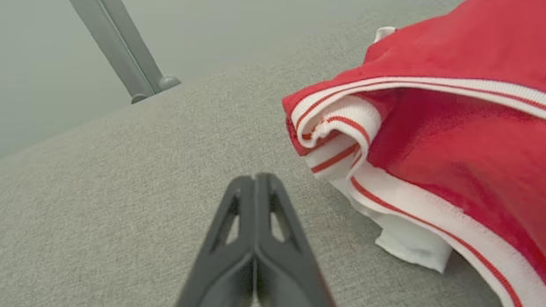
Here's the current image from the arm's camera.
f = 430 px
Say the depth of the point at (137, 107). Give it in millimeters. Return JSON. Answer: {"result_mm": 466}
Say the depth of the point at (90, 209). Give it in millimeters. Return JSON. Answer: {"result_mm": 327}
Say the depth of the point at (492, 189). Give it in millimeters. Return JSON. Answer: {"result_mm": 178}
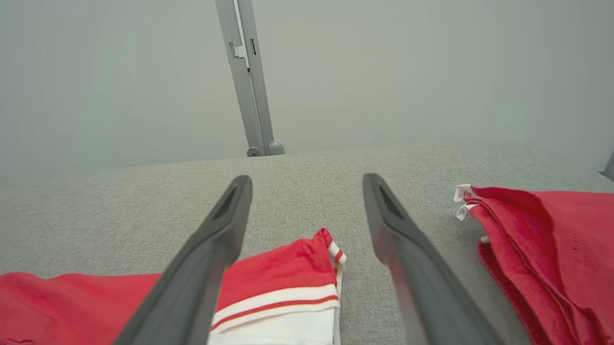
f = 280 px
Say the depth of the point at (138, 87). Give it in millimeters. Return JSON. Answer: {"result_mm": 652}
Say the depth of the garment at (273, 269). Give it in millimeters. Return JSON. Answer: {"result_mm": 204}
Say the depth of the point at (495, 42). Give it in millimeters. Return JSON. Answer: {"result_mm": 605}
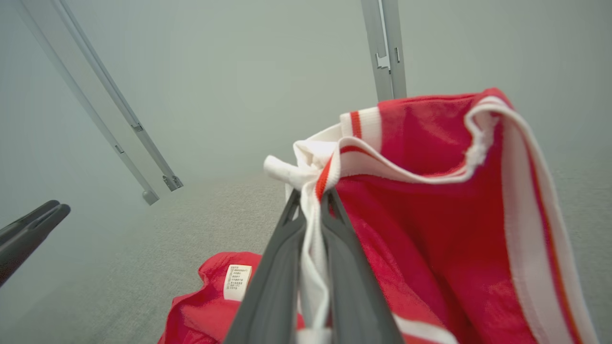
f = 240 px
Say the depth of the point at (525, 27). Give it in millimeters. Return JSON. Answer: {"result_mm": 440}
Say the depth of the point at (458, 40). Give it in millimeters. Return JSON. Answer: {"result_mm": 495}
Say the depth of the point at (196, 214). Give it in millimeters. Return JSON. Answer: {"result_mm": 432}
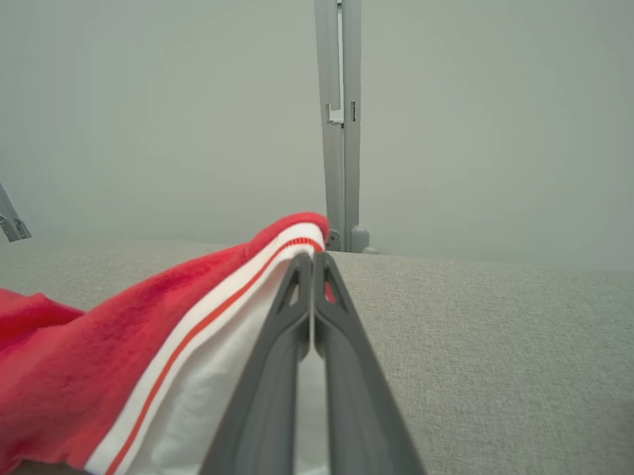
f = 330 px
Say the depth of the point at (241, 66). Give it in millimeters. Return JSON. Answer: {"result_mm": 595}
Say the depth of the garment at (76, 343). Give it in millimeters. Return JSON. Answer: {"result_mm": 205}
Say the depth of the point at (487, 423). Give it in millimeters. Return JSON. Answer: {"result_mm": 213}
